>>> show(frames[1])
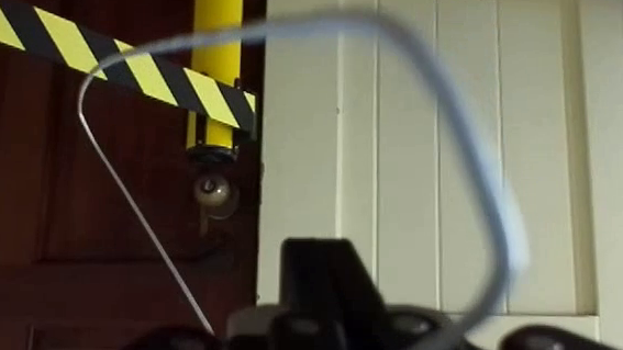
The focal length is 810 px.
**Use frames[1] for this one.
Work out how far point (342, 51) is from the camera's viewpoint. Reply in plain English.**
The camera sees point (342, 51) at a depth of 1.26 metres.

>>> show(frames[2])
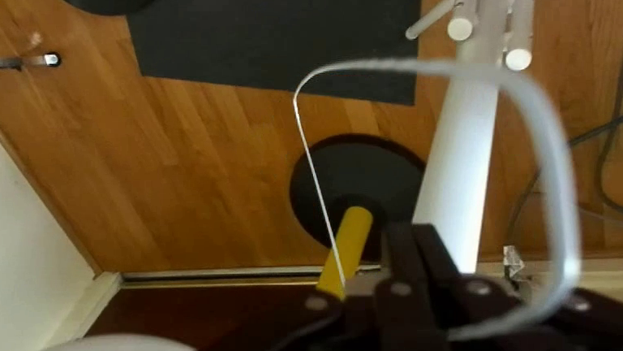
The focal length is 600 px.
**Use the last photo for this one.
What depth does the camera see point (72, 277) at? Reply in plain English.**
Looking through the camera, point (72, 277) is about 1.79 metres away.

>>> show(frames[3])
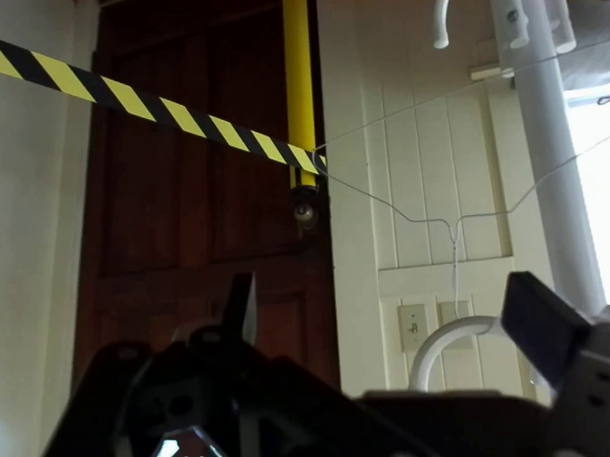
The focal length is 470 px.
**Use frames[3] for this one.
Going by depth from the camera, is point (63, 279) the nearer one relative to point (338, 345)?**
No.

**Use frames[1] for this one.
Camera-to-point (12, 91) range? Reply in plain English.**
Point (12, 91) is at a depth of 1.40 metres.

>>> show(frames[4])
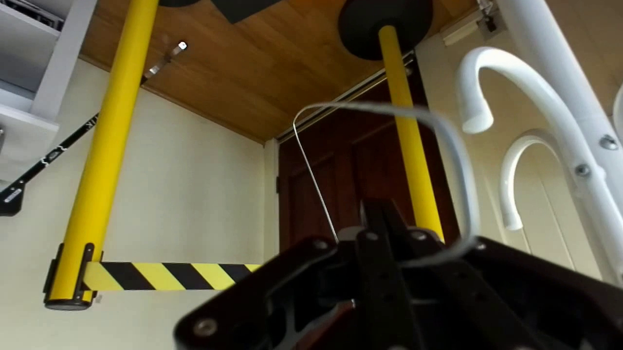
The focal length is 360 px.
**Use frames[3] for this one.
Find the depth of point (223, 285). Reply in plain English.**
From where the picture was taken, point (223, 285) is about 1.35 metres away.

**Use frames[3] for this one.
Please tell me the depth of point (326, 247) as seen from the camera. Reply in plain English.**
Seen from the camera, point (326, 247) lies at a depth of 1.28 metres.

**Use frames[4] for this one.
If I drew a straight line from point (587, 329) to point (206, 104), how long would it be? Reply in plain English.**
In the real scene, point (587, 329) and point (206, 104) are separated by 1.82 metres, point to point.

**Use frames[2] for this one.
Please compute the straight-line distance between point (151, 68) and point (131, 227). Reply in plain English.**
The segment joining point (151, 68) and point (131, 227) has a length of 0.57 metres.

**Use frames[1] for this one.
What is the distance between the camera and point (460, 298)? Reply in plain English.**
The distance from the camera to point (460, 298) comes out to 1.12 metres.

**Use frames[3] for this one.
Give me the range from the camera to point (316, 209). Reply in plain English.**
Point (316, 209) sits 1.31 metres from the camera.

